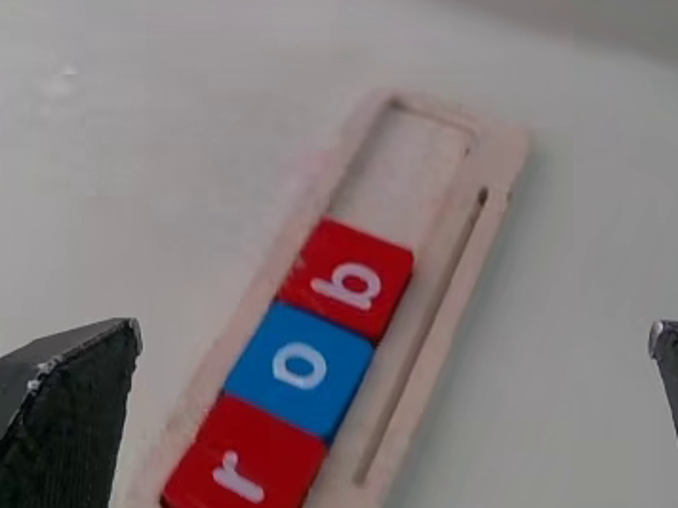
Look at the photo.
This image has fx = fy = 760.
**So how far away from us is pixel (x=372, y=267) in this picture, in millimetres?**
224

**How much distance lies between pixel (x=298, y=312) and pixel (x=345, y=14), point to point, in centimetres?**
14.2

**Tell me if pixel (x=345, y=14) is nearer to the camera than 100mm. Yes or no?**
no

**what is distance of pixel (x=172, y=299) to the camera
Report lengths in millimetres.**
225

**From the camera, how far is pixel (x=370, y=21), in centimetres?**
29.8

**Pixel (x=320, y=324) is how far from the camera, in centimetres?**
21.2

